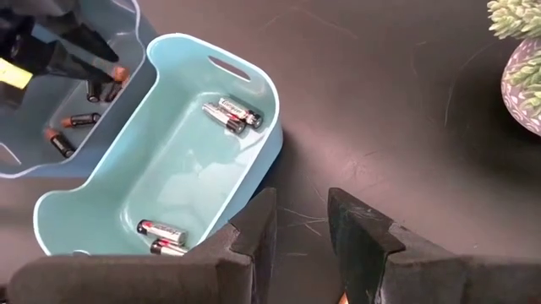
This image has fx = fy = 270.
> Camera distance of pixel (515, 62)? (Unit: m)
0.20
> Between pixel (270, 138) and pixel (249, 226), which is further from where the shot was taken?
pixel (270, 138)
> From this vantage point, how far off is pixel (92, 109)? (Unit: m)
0.34
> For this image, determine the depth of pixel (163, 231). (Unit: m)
0.26
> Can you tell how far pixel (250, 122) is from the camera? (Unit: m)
0.27
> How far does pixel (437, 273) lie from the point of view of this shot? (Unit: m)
0.04
